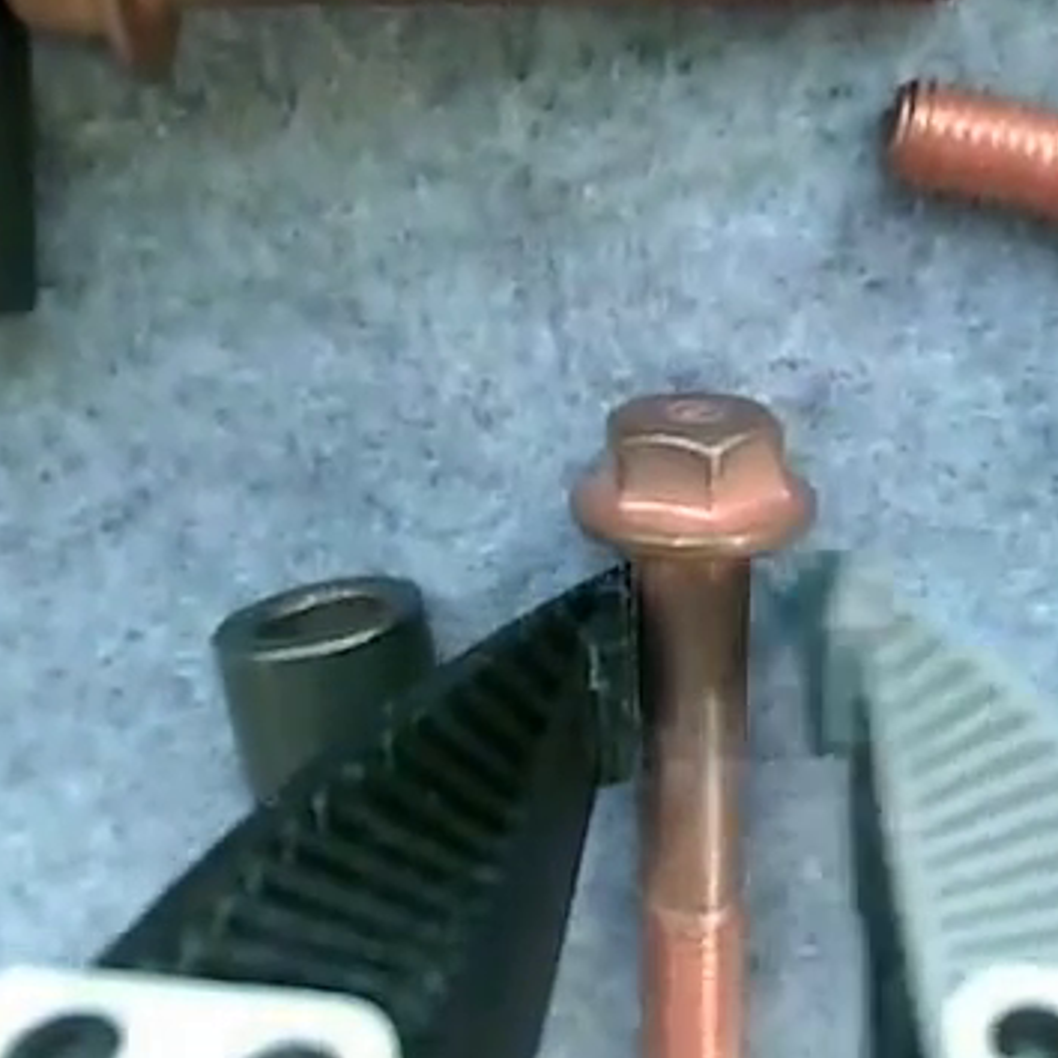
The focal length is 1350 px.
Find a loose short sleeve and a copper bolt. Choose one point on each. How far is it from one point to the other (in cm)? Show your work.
Loose short sleeve: pixel (321, 664), depth ≈ 10.9 cm
Copper bolt: pixel (688, 494), depth ≈ 10.1 cm
Offset across the image ≈ 3.3 cm
Depth offset = 10.9 - 10.1 = 0.8 cm
Distance = √(offset across the image² + depth offset²) = √(3.3² + 0.8²) = 3.4 cm
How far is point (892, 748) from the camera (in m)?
0.098
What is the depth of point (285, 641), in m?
0.109
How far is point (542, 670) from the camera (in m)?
0.107
